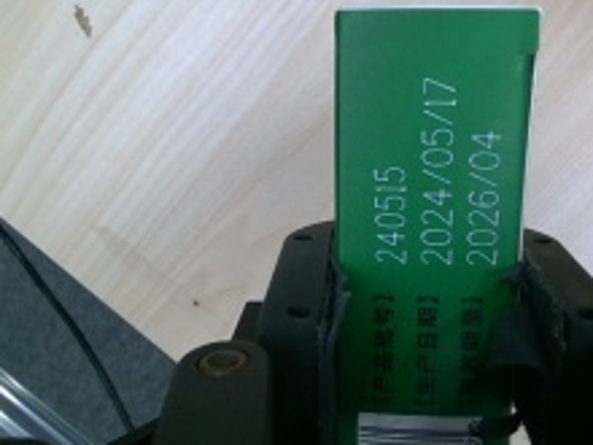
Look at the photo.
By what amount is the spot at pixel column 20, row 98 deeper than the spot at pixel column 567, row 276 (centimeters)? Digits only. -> 23.8
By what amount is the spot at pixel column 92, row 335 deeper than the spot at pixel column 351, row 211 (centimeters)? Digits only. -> 98.3
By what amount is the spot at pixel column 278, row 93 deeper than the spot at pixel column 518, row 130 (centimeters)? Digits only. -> 20.8
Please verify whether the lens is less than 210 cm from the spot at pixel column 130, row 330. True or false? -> True.
